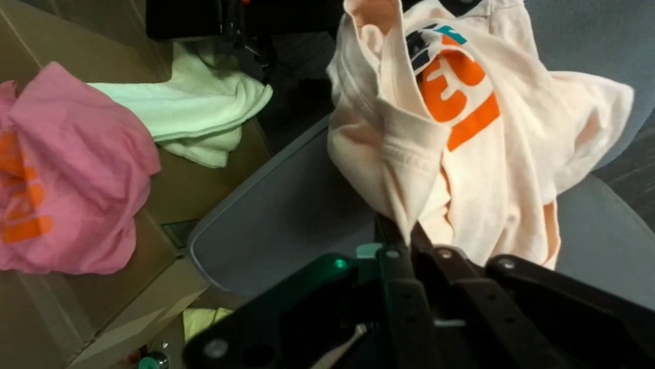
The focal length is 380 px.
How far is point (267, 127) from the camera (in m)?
1.478
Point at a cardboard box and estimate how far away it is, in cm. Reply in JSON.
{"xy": [78, 319], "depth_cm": 46.5}
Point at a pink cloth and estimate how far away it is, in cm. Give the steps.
Pixel: (80, 158)
Endpoints: (80, 81), (80, 273)
Size in pixels = 273 - 81 = 192 px
Actual size ≈ 21.7 cm
Distance = focal length · actual size / size in pixels = 380 · 21.7 / 192 = 42.9 cm
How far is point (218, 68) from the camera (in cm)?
68.4
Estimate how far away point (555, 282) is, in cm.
11.0
